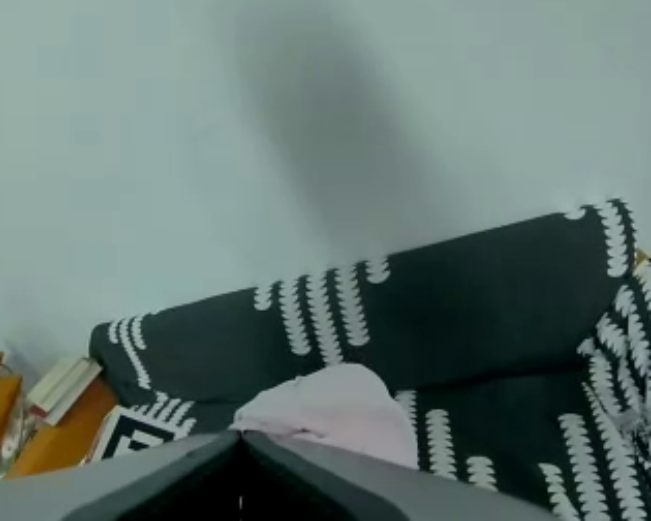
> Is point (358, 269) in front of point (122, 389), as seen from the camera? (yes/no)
Yes
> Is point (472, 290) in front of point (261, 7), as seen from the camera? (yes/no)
No
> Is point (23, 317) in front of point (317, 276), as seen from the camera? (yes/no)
No
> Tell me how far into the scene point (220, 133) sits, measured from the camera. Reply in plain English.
Seen from the camera, point (220, 133) lies at a depth of 55.3 cm.
